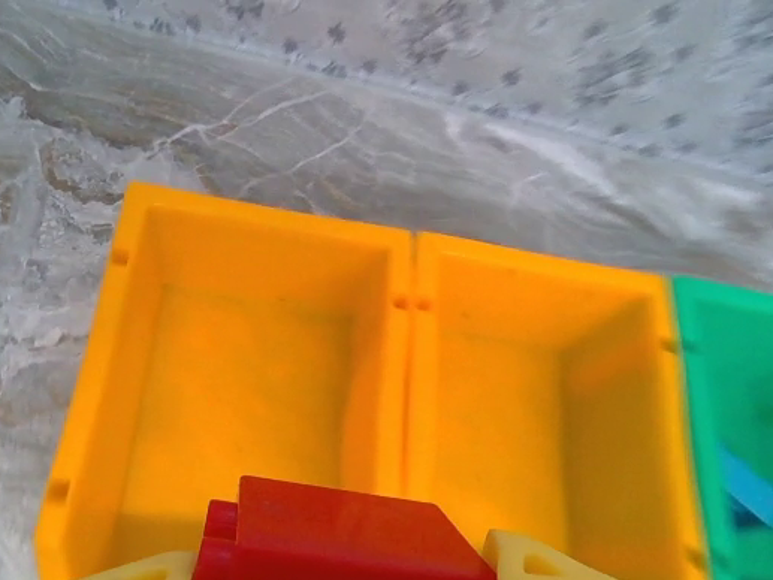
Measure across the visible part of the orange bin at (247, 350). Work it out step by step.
Physical size ≈ 11.8 cm
Opposite edges: (78, 382), (401, 440)
Size in pixels = √((401 - 78)² + (440 - 382)²) = 328 px
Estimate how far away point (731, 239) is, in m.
0.383
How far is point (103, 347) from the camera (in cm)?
21.2
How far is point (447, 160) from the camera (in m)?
0.364
